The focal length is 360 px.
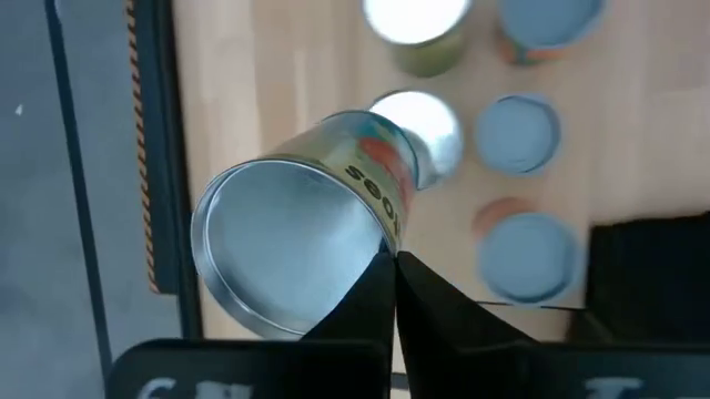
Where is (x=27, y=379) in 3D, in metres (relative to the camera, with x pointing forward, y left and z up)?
(1.511, 1.404, -0.748)

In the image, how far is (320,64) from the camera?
0.384 meters

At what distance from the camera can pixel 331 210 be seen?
5.27 inches

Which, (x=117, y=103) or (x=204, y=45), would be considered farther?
(x=117, y=103)

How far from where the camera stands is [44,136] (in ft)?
4.416

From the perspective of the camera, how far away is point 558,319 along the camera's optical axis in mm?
334

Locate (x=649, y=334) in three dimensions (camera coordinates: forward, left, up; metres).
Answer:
(0.314, -0.257, -0.116)

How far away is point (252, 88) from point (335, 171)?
0.349 meters

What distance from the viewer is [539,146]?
0.908 feet

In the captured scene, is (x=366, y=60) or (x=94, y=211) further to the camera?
(x=94, y=211)

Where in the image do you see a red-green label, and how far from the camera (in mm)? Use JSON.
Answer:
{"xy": [381, 163], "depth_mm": 124}

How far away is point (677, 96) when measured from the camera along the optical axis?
0.309 m

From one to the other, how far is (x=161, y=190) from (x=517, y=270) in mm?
406

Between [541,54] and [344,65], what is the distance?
0.194 meters

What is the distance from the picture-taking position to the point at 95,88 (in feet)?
4.086

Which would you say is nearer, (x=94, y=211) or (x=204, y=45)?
(x=204, y=45)

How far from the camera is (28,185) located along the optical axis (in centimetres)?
139.7

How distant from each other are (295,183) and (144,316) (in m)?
1.426
